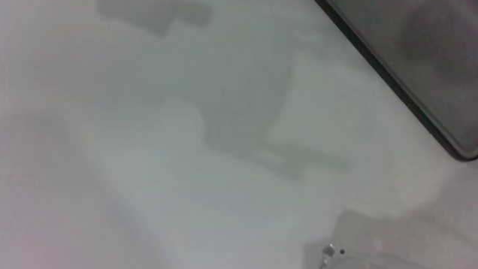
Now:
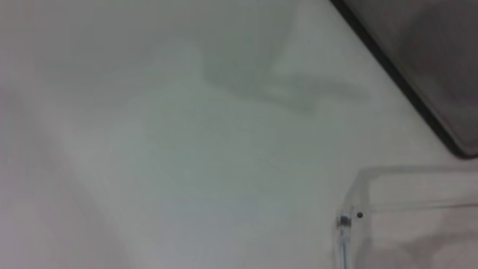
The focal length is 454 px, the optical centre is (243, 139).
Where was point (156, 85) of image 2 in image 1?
[183, 104]
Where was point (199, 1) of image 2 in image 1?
[218, 26]
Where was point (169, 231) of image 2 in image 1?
[203, 236]
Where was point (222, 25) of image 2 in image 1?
[241, 47]
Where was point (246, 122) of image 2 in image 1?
[268, 134]
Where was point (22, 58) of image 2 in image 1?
[59, 86]
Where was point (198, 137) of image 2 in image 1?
[225, 150]
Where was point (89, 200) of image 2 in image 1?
[129, 212]
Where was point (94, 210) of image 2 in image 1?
[134, 221]
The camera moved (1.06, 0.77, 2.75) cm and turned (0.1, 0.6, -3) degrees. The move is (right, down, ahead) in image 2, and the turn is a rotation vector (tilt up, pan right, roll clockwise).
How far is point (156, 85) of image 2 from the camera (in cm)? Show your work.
Match in image 1: (183, 104)
Lens distortion: small
Corrected for the turn = (183, 104) rotated by (-0.1, -0.6, 3) degrees = (180, 102)
Parallax in x = 180 - 156 = 24 px
Pixels from centre = 180 - 243 = -63 px
Depth = (focal length * move right - pixels from centre * move ahead) / parallax = (454 * 1.06 - (-63) * 2.75) / 24 = (481.24 - (-173.25)) / 24 = 654.49 / 24 = 27.3 cm
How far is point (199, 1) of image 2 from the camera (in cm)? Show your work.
Match in image 1: (218, 26)
Lens distortion: small
Corrected for the turn = (218, 26) rotated by (-0.1, -0.6, 3) degrees = (219, 25)
Parallax in y = 25 - 1 = 24 px
Pixels from centre = 25 - 139 = -114 px
Depth = (focal length * move down - pixels from centre * move ahead) / parallax = (454 * 0.77 - (-114) * 2.75) / 24 = (349.58 - (-313.5)) / 24 = 663.08 / 24 = 27.6 cm
